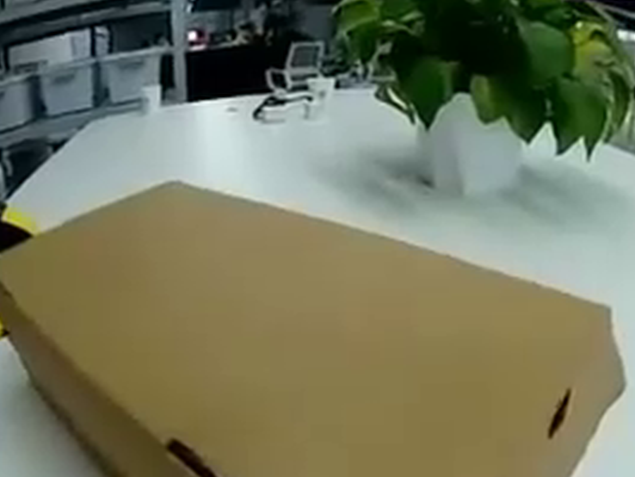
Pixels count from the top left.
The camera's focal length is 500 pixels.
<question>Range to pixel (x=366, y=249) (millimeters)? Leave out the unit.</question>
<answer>220</answer>
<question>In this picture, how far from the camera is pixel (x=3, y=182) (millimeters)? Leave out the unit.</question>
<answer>1820</answer>
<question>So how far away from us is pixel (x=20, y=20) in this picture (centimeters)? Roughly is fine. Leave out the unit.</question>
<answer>199</answer>
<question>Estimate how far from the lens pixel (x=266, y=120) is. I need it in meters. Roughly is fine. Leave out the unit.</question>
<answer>1.14</answer>
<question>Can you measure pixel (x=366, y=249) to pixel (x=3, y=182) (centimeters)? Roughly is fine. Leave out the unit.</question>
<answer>211</answer>
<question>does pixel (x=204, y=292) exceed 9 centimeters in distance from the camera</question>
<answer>yes</answer>
